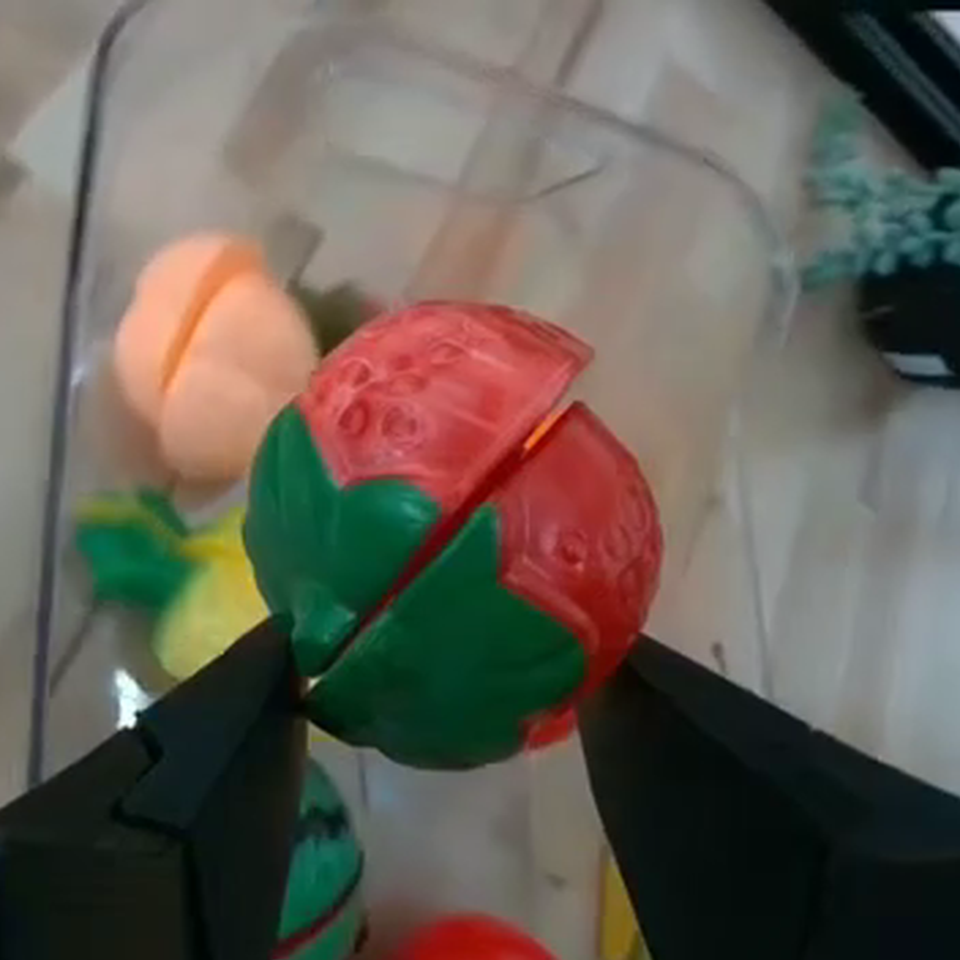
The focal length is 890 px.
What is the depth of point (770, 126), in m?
0.412
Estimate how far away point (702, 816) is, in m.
0.073
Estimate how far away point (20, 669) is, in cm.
21.5
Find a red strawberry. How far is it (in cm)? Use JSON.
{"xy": [456, 568], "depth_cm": 8.1}
